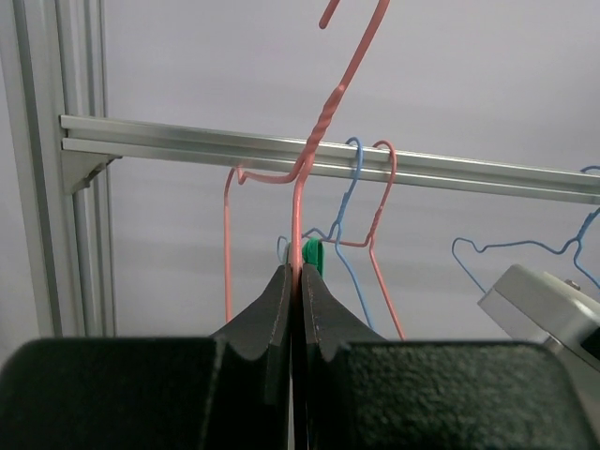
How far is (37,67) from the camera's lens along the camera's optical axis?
0.975ft

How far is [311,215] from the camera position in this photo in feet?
2.401

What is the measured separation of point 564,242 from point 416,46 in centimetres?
54.1

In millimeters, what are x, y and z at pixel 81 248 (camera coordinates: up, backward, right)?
(-18, -373, -226)

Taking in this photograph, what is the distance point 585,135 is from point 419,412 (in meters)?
0.920

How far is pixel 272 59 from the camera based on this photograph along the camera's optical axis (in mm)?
630

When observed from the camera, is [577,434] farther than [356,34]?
No

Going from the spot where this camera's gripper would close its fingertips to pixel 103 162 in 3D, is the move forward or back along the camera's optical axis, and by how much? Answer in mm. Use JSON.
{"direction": "forward", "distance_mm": 188}

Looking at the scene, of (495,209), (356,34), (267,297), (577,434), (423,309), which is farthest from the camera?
(423,309)

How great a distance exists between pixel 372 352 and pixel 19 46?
0.378 metres

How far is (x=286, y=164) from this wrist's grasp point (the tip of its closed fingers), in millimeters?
212

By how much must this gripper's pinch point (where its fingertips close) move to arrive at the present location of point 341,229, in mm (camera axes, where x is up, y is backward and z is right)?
(20, -596, 81)

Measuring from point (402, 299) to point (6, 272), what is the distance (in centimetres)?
70.2

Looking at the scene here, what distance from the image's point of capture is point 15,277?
0.476m

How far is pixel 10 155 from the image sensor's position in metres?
0.443

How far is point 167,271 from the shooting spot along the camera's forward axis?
754mm

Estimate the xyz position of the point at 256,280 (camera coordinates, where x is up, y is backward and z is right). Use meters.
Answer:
(-0.105, -0.776, -0.097)

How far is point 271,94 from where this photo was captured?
65.0 cm

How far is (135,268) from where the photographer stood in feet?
2.445

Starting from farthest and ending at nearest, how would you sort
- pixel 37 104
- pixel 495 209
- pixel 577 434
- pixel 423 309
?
pixel 423 309, pixel 495 209, pixel 37 104, pixel 577 434

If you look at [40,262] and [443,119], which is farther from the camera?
[443,119]

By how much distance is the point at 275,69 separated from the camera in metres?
0.636

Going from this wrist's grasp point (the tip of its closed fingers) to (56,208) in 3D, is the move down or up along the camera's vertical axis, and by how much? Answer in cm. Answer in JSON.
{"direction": "up", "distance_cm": 3.8}

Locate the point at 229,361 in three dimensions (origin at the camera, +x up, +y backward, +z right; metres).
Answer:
(-0.015, -0.041, -0.008)

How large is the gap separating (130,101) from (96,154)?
0.357 metres

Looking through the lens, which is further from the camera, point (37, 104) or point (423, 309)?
point (423, 309)

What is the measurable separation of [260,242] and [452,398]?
2.371 ft
